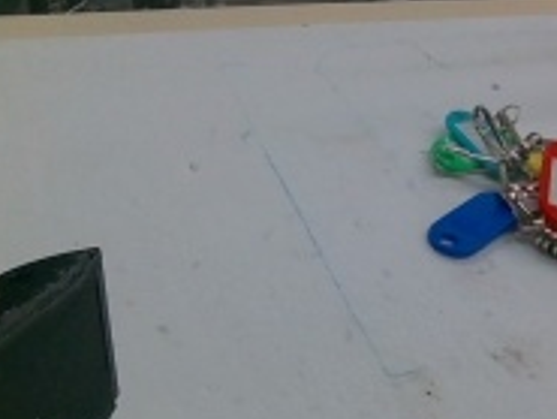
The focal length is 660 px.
Is the surface at 380,49 in excess of 0.7 m from the lens?
nope

Which is closer to where the photo was taken from, the surface at 525,384 or the surface at 513,191?
the surface at 525,384

distance camera the surface at 371,61
No need to be exact.
0.37 m

